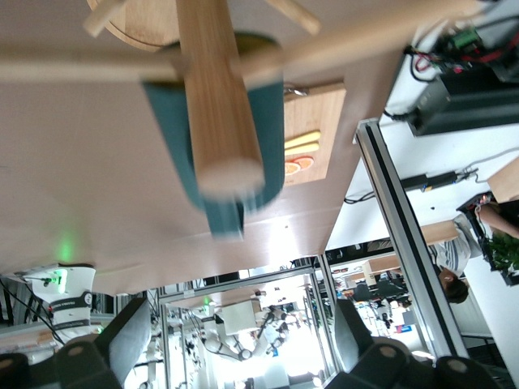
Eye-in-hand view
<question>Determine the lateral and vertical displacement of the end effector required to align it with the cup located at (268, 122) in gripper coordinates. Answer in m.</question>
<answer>Right: 0.013 meters; up: 0.102 meters.</answer>
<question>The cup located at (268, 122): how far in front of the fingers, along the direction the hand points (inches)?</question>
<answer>0.5 inches.</answer>
